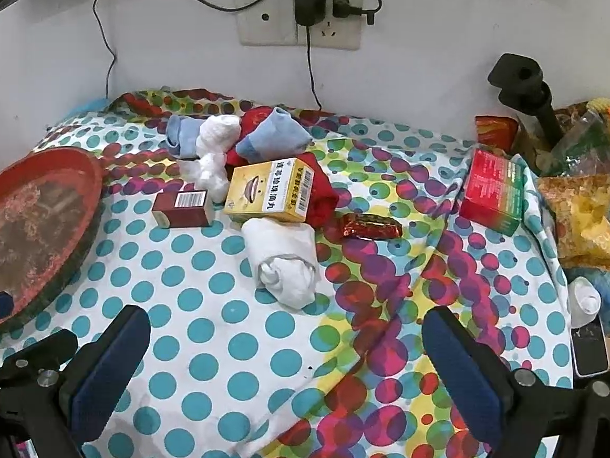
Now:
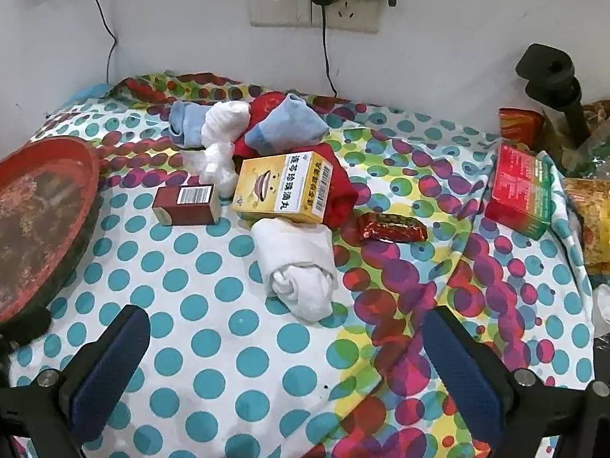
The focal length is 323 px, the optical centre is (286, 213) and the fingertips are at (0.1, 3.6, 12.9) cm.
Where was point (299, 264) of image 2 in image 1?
[283, 256]
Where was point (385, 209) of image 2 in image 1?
[364, 210]
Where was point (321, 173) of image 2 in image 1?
[303, 177]
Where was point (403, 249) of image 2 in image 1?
[380, 246]
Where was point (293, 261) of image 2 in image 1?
[279, 253]
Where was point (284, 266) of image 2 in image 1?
[270, 258]
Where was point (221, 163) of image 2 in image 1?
[215, 171]
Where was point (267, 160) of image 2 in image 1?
[255, 167]
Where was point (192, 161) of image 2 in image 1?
[187, 169]
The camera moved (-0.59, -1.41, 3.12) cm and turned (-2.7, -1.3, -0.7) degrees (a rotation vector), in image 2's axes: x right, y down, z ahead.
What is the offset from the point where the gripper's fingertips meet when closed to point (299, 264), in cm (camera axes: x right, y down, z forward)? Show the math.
Match in image 1: (283, 256)
Lens distortion: small
With the camera's turn undone = (283, 256) rotated by (2.7, 1.3, 0.7) degrees = (290, 241)
Parallax in y = 241 - 264 = -23 px
Pixels from centre = 241 - 213 = 28 px
Depth = (focal length * move down - pixels from centre * move ahead) / parallax = (323 * (-1.41) - 28 * 3.12) / (-23) = (-455.43 - 87.36) / (-23) = -542.79 / (-23) = 23.6 cm
Right of the camera = (x - centre x) * depth / focal length = (299 - 286) * 23.6 / 323 = 0.9 cm
Down from the camera = (y - centre y) * depth / focal length = (264 - 213) * 23.6 / 323 = 3.7 cm
From the fingertips = (right, down, depth) - fingertips = (0.9, 3.7, 23.6) - (0.1, 3.6, 12.9) = (0.8, 0.1, 10.7) cm
Would closing now pinch that exact spot? no
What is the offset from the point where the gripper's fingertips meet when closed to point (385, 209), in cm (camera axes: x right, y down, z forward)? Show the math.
Match in image 1: (364, 210)
Lens distortion: too large to triangulate
Depth by eye ≈ 31.5 cm
Right of the camera ≈ 10.0 cm
Down from the camera ≈ -0.4 cm
From the fingertips = (right, down, depth) - fingertips = (10.0, -0.4, 31.5) - (0.1, 3.6, 12.9) = (9.9, -4.0, 18.6) cm
Would closing now pinch that exact spot? no
